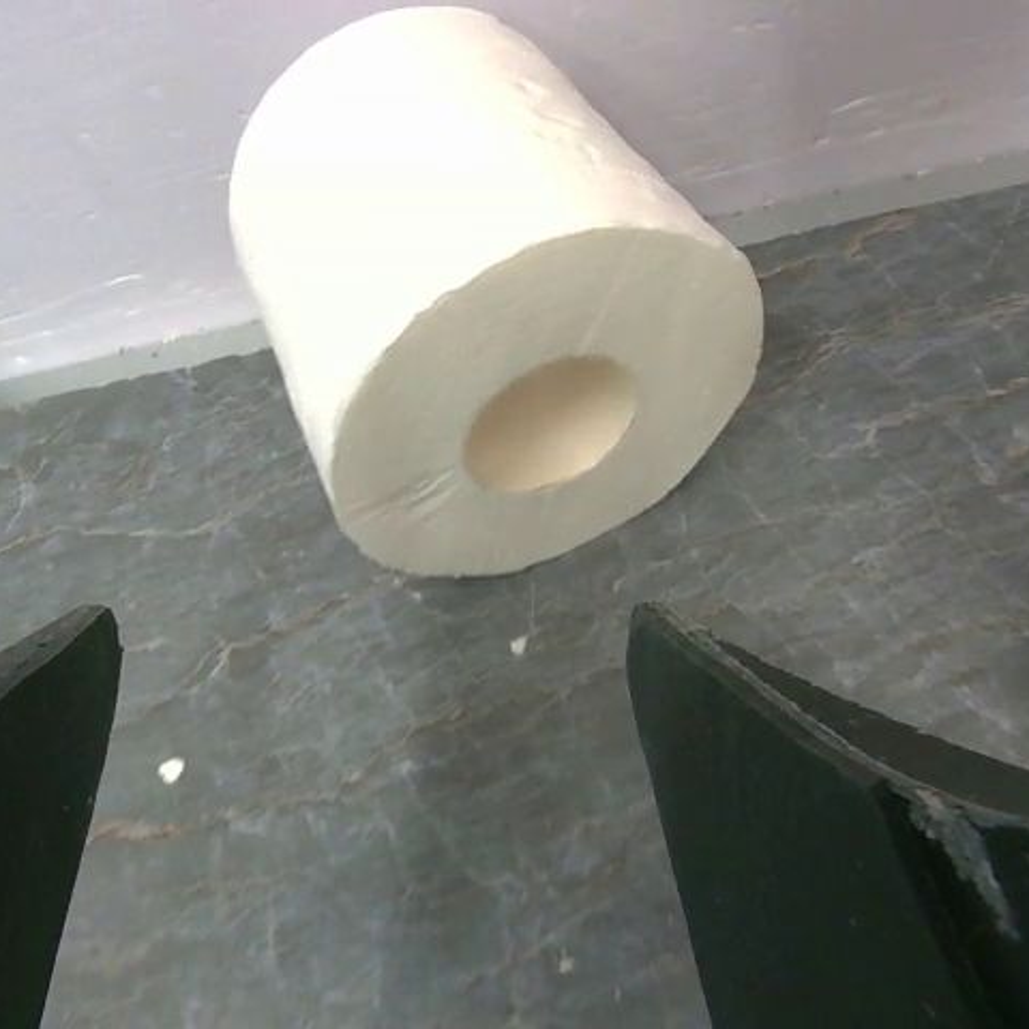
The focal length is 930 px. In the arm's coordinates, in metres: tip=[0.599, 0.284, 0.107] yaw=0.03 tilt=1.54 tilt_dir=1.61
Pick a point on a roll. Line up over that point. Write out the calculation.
Roll: pixel (485, 292)
Where the gripper would land: (495, 803)
Offset right in the picture ≈ 0.026 m
Offset up in the picture ≈ 0.058 m
Picture right, in the arm's axes = (cos(yaw), sin(yaw)) = (cos(0.03), sin(0.03)) = (1.000, 0.030)
Picture up, in the arm's axes = (-sin(yaw), cos(yaw)) = (-0.030, 1.000)
Move = offset right × picture right + offset up × picture up = 0.026 × (1.000, 0.030) + 0.058 × (-0.030, 1.000) = (0.024, 0.059) m
Goal = tip + move = (0.599, 0.284) + (0.024, 0.059) = (0.623, 0.343) m
Length of the move = √(0.024² + 0.059²) = 0.064 m
Lined up to begin with (within 0.02 m)? 0.064 ≥ 0.02, so no
